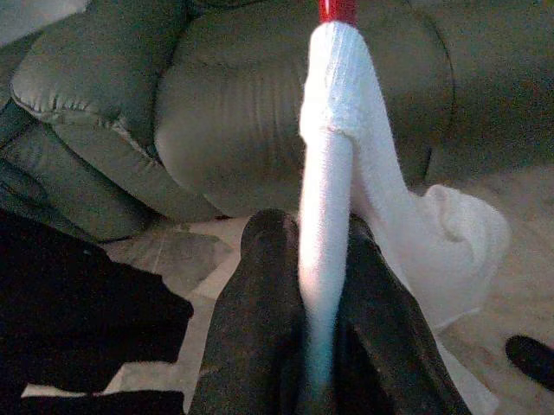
- For this image, determine the depth of the point at 348,125. [meters] Round it. Reply in plain English.
- The distance from the camera to the point at 348,125 is 0.06 metres.
- How far away does the point at 192,239 sit from the point where this was shot (meters)? Round it. Reply in plain English.
- The distance between the lens and the point at 192,239 is 0.92 metres.
- How far does the point at 42,102 lie from the point of view of this shot (meters)? Round it. Reply in plain English.
- The z-distance from the camera to the point at 42,102 is 0.55 metres.
- Can you tell if the point at 74,137 is more than 1 metre away from the camera?
- Nope
- Figure out the depth difference between the point at 215,213 and the closer point at 331,173
[meters] Round it. Reply in plain English.
- The distance from the camera to the point at 215,213 minus the distance to the point at 331,173 comes out to 0.79 metres.
- How far into the scene is the point at 237,70, counting from the camera (meters)? Round it. Reply in plain English.
- The distance between the lens and the point at 237,70 is 0.66 metres.
